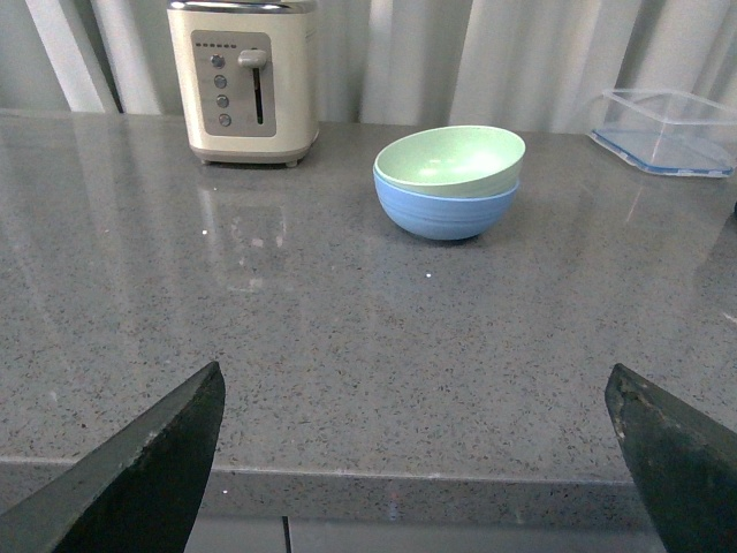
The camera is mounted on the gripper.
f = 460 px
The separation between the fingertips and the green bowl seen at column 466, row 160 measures 0.411 m.
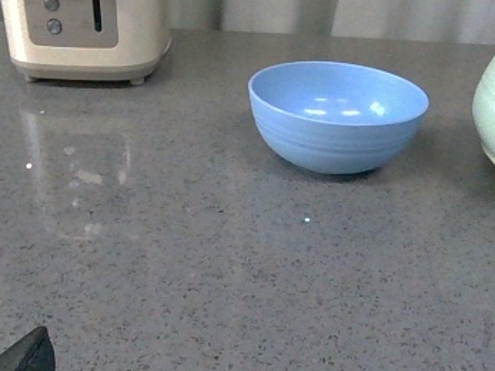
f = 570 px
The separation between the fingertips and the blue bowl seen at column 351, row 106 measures 0.411 m.
